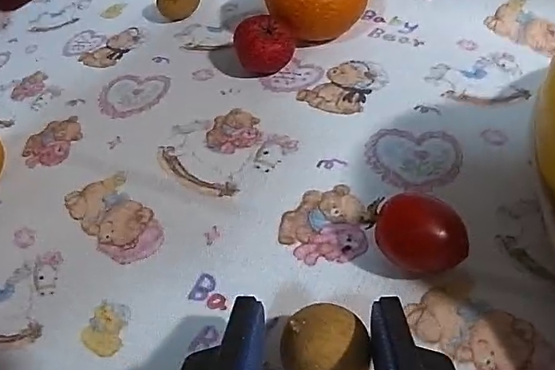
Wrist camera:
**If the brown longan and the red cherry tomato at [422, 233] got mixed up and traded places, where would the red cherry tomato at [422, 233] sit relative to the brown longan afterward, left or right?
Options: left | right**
left

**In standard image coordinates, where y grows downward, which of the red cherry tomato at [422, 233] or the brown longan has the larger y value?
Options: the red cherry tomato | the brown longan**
the brown longan

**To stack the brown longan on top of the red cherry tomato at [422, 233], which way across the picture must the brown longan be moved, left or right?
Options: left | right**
right

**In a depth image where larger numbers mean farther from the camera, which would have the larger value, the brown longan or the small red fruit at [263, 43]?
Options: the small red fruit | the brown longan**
the small red fruit

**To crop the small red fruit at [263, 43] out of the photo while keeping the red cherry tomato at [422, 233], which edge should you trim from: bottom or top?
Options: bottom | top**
top

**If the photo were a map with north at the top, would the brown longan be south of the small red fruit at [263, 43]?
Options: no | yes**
yes

